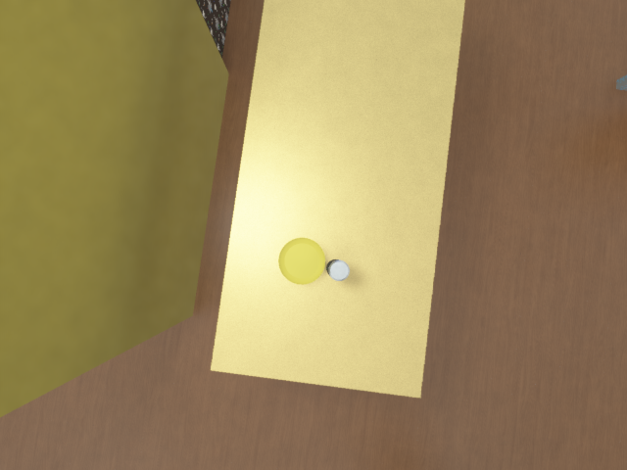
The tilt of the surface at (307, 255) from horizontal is 0°.
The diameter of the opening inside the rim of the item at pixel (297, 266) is 132mm.
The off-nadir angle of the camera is 3°.
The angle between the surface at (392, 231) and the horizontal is 0°.
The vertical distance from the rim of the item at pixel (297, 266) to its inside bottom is 11mm.
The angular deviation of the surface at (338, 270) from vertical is 90°.
